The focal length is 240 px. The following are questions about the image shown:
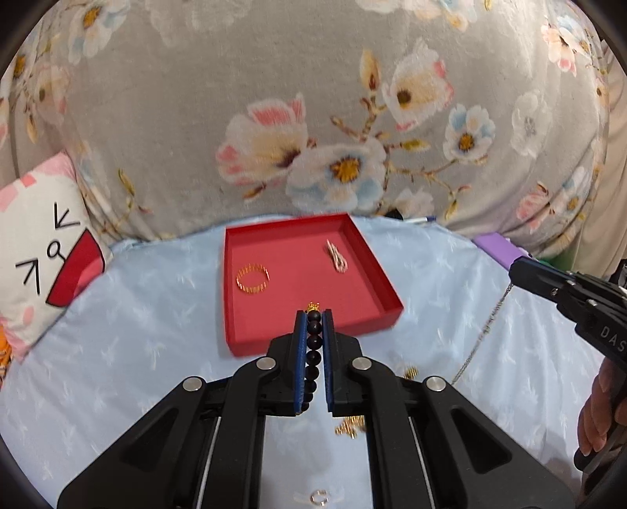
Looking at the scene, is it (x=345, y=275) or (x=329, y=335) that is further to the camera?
(x=345, y=275)

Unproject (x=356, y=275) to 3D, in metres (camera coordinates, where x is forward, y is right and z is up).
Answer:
(0.424, 0.077, -0.037)

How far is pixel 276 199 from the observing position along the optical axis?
1.696 feet

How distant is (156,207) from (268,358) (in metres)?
0.516

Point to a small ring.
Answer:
[318,497]

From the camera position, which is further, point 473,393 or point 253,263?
point 253,263

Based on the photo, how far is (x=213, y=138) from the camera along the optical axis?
0.384 meters

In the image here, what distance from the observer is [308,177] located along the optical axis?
1.605 ft

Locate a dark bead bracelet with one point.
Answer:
(314,345)

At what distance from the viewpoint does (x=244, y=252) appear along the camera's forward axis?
454 millimetres

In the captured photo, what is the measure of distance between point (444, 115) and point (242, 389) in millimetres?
573

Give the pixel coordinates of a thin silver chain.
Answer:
(482, 333)

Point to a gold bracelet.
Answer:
(253, 277)

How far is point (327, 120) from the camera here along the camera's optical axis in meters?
0.400

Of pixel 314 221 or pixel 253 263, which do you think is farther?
pixel 314 221

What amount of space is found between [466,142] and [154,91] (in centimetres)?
67.1

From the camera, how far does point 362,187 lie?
53.1 cm

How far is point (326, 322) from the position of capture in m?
0.108

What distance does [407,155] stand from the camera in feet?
1.565

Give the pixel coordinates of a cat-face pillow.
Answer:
(39, 243)

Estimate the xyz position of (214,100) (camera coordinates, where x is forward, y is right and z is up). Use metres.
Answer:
(0.331, -0.172, 0.268)

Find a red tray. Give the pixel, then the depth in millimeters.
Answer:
(388, 313), 310 millimeters

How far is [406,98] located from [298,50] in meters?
0.228
